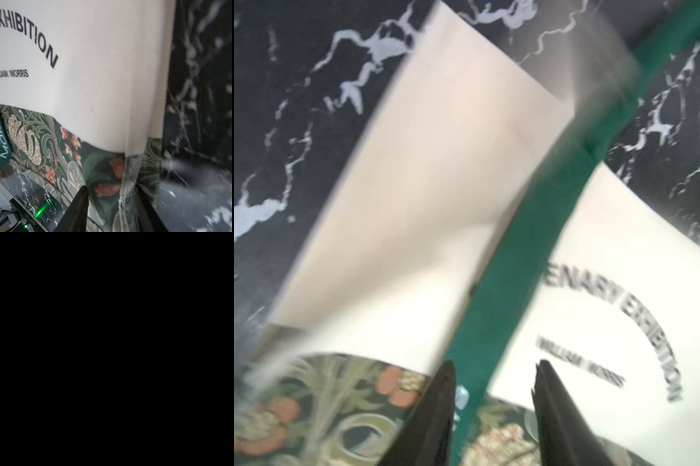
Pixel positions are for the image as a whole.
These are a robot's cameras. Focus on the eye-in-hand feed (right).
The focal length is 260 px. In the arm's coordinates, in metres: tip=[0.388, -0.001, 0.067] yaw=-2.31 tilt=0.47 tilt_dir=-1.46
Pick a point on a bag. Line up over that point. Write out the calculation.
Bag: pixel (657, 301)
Spot straight below the gripper: (468, 313)
Offset right in the image ≈ 0.133 m
Offset up in the image ≈ -0.008 m, after correcting for the viewing angle (in raw pixels, the point is above the landing spot)
Image right, in the arm's axes = (cos(yaw), sin(yaw)) = (cos(-2.31), sin(-2.31)) = (-0.674, -0.739)
Image up, in the arm's axes = (-sin(yaw), cos(yaw)) = (0.739, -0.674)
Move = offset right × image right + offset up × image up = 0.133 × (-0.674, -0.739) + (-0.008) × (0.739, -0.674) = (-0.096, -0.093) m
Goal = tip + move = (0.388, -0.001) + (-0.096, -0.093) = (0.292, -0.094) m
Distance to move = √((-0.096)² + (-0.093)²) = 0.134 m
Already lined up (within 0.02 m)? 0.134 ≥ 0.02, so no
